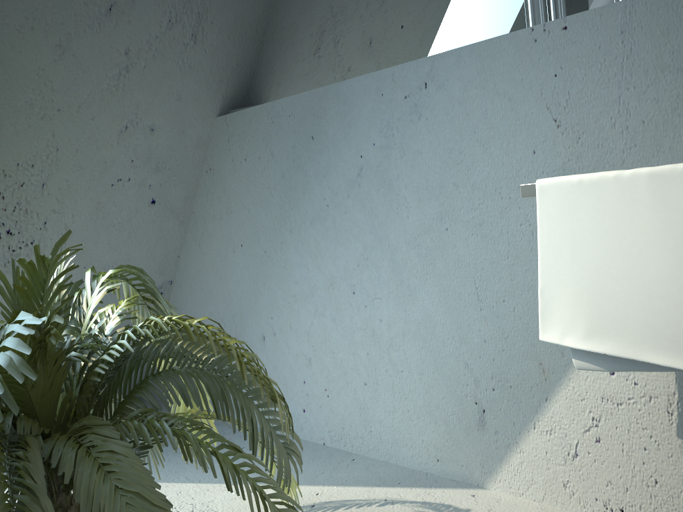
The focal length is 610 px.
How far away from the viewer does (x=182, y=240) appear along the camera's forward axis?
2582 mm

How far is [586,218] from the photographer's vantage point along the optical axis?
1.24 meters

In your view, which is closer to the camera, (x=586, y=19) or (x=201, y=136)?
(x=586, y=19)

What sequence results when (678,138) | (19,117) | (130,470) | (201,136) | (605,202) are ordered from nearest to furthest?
1. (130,470)
2. (605,202)
3. (678,138)
4. (19,117)
5. (201,136)

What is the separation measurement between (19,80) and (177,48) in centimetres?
51

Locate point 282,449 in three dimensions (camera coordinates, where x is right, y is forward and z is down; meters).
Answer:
(-0.13, 1.34, 0.42)

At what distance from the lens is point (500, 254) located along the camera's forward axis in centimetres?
161

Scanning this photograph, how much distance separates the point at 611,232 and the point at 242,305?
1.52 metres

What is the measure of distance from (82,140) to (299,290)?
2.84 feet

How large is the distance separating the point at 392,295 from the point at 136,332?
862 mm

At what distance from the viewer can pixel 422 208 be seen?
175cm

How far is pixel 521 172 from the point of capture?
1.53m

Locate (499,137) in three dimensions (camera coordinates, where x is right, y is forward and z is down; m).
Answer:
(0.40, 1.56, -0.30)

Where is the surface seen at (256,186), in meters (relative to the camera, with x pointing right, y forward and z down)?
(-0.31, 2.22, -0.25)

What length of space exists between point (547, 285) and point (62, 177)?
61.1 inches

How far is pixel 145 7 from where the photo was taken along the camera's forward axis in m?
1.86

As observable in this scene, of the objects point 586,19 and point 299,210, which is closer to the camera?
point 586,19

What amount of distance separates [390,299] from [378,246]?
17cm

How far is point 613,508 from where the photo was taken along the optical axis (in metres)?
1.52

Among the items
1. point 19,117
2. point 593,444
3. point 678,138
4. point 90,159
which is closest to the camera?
point 678,138

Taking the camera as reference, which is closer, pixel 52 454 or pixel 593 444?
pixel 52 454

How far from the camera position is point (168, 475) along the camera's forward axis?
2.13 m

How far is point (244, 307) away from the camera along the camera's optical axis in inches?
94.2
